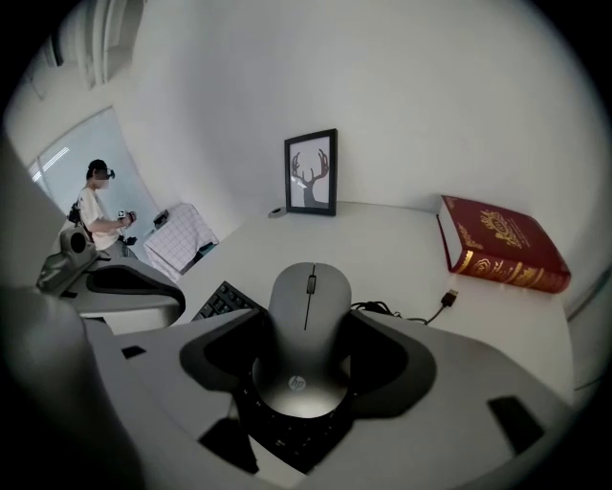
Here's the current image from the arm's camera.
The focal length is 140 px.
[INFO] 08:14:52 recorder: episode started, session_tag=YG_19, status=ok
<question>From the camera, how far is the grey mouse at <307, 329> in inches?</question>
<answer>3 inches</answer>
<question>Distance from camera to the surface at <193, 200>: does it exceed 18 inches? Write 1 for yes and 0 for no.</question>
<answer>1</answer>
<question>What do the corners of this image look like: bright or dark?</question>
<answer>Dark</answer>
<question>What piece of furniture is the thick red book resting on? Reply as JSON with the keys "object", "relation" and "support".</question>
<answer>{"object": "red book", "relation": "on", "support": "white table"}</answer>
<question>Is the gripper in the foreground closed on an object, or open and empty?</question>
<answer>Closed on an object</answer>
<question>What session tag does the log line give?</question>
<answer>YG_19</answer>
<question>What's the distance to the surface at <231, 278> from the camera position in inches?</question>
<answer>10 inches</answer>
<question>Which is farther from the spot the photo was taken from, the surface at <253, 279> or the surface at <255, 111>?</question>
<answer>The surface at <255, 111></answer>
